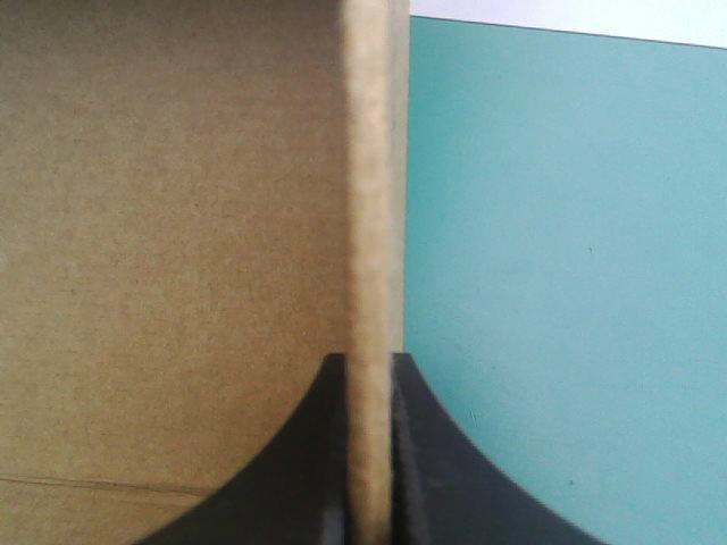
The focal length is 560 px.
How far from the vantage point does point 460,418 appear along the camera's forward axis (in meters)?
0.408

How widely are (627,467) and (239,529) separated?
0.385 m

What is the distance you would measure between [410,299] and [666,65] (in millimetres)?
298

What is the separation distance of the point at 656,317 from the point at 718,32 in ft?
0.865

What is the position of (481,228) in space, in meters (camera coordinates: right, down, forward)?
(0.098, -0.014, 0.462)

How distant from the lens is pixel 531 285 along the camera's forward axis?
43.6cm

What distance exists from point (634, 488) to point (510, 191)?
23.4 cm

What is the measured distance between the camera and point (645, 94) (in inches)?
18.78

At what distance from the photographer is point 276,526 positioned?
62mm

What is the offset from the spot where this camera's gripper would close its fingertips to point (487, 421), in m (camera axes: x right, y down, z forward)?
(0.089, 0.094, 0.281)

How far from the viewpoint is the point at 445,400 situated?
0.415m

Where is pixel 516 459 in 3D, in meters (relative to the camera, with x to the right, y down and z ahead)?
(0.106, 0.148, 0.391)

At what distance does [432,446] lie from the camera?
0.083 m

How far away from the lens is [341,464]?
0.078m

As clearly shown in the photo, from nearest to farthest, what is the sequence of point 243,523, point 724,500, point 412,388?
point 243,523 → point 412,388 → point 724,500

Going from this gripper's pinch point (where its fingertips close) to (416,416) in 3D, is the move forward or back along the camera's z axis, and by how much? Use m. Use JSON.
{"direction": "back", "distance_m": 0.031}

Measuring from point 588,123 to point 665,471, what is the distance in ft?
0.898

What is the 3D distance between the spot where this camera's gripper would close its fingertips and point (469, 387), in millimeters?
312

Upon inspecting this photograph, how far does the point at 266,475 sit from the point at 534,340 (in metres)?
0.375

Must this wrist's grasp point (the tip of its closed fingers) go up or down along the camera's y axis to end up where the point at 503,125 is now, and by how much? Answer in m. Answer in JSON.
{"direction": "up", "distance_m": 0.138}

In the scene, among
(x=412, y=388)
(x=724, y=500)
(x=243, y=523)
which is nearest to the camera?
(x=243, y=523)

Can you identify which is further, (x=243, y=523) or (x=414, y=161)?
(x=414, y=161)

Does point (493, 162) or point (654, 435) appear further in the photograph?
point (493, 162)

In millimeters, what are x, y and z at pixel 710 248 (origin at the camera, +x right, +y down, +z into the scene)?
(258, 1, 421)

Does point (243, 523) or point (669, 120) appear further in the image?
point (669, 120)

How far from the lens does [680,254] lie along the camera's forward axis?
42.3 cm

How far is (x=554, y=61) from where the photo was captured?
0.508 metres
